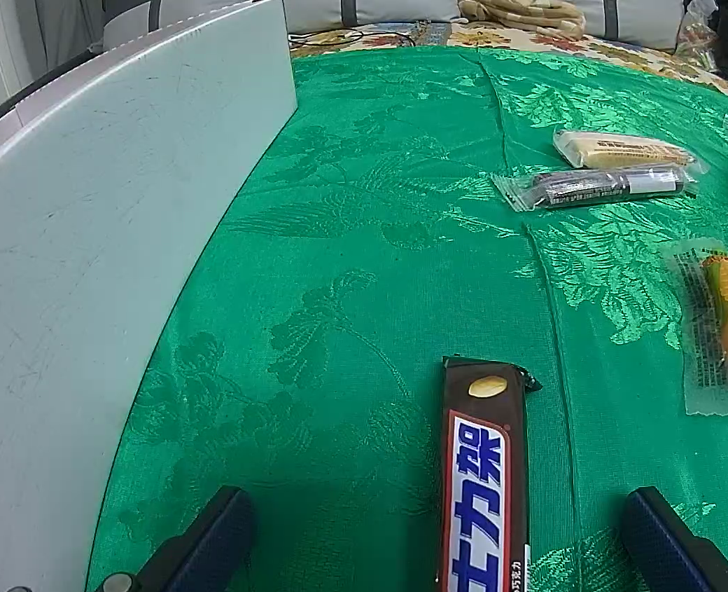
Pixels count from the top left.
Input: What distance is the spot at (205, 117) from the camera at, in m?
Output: 0.199
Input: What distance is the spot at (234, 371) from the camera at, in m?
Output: 0.147
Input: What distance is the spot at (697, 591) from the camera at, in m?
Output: 0.048
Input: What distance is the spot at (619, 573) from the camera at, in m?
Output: 0.080
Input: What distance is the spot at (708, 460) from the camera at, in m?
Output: 0.095
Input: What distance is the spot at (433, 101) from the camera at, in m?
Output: 0.312
